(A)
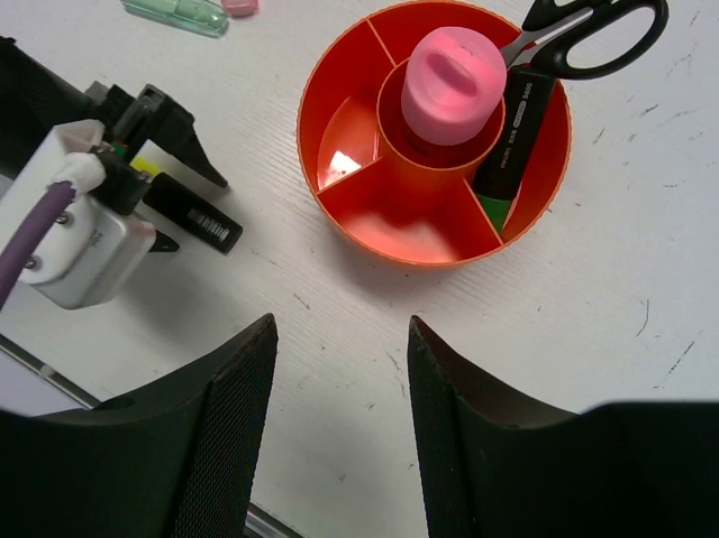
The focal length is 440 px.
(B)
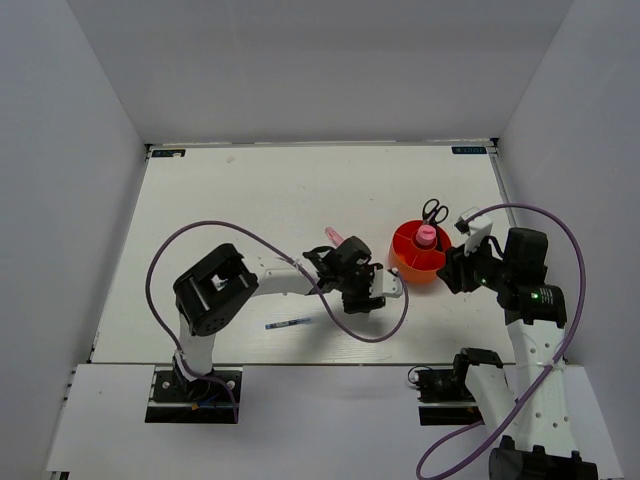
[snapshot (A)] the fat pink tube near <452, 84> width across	4.1cm
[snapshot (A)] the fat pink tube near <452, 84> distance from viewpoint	17.7cm
